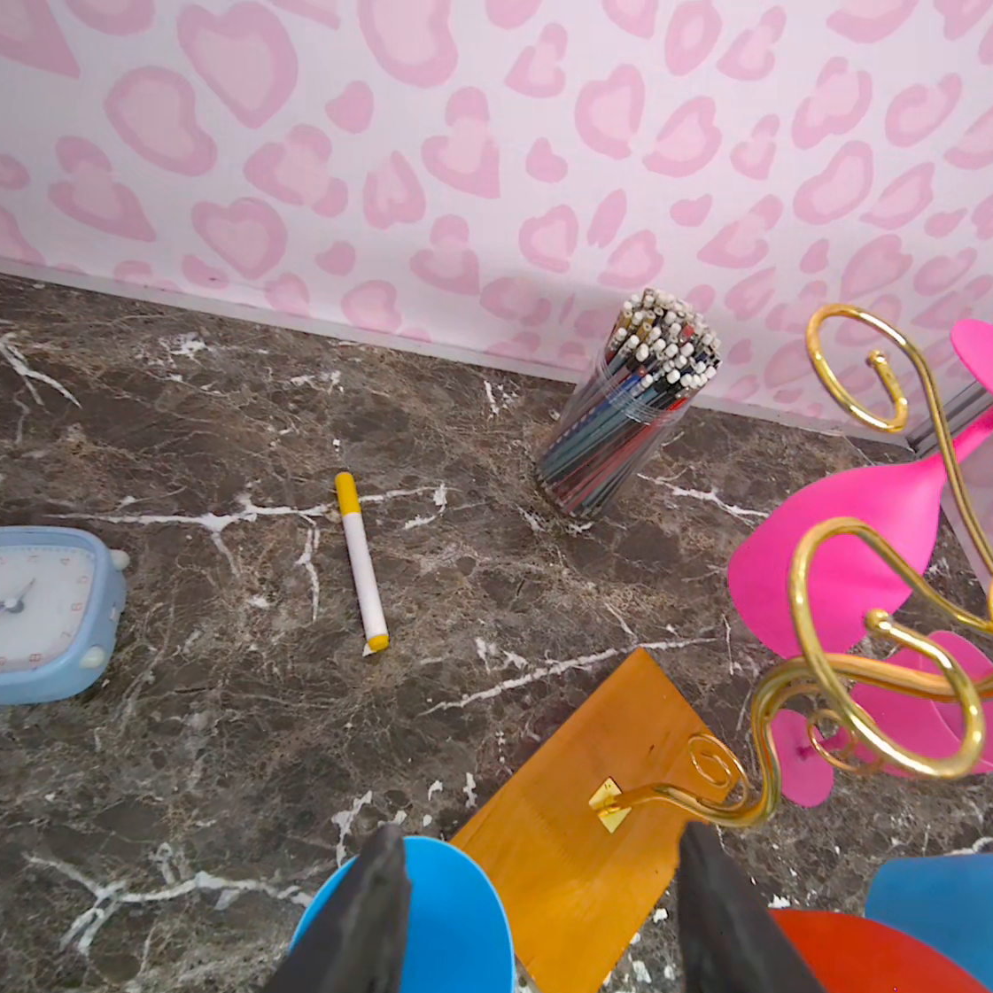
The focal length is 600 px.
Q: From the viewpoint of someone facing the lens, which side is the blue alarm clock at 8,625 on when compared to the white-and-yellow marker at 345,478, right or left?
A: Right
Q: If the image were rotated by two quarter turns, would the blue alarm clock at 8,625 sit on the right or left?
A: Right
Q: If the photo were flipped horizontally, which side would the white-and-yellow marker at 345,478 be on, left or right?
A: Right
